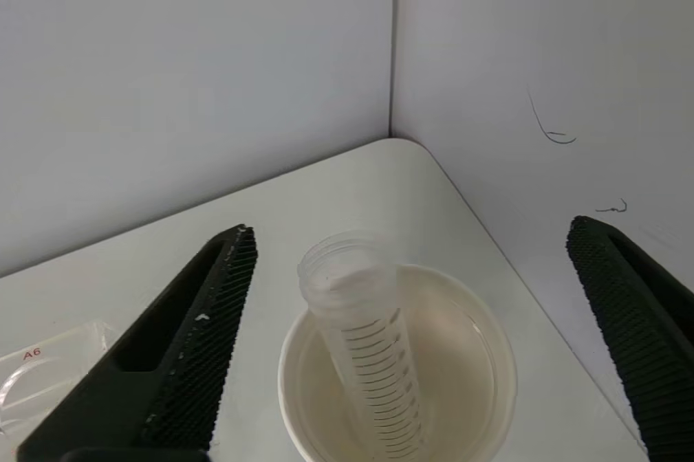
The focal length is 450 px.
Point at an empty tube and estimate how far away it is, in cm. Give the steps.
Location: (364, 329)
Endpoints: (334, 363), (407, 332)
Size in the image = sqrt((407 - 334)^2 + (363 - 332)^2) = 79 px
Actual size: about 2.9 cm
Distance = focal length * actual size / size in the image = 450 * 2.9 / 79 = 16.5 cm
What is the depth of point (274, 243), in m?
0.278
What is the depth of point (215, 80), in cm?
24.5
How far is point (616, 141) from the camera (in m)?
0.159
